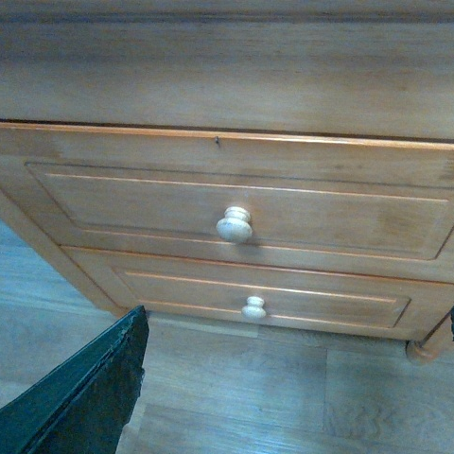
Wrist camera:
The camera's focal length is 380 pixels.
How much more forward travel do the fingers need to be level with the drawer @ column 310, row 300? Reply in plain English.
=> The gripper's remaining advance to be level with the drawer @ column 310, row 300 is 8.4 inches.
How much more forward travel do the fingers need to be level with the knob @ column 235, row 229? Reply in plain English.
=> The gripper's remaining advance to be level with the knob @ column 235, row 229 is 5.7 inches.
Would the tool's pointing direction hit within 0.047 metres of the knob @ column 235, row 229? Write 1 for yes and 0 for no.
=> 0
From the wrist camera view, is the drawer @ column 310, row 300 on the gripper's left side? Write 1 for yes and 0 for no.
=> 0
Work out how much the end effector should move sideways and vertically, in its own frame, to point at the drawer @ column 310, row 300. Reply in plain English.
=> The in-plane displacement from the gripper axis to the drawer @ column 310, row 300 amounts to 1.5 inches to the right and 7.0 inches down.
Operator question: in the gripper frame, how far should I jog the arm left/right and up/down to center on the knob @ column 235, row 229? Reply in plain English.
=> To line the gripper up with the knob @ column 235, row 229 in its own frame, it should move 1.1 inches to the left and 2.2 inches down.
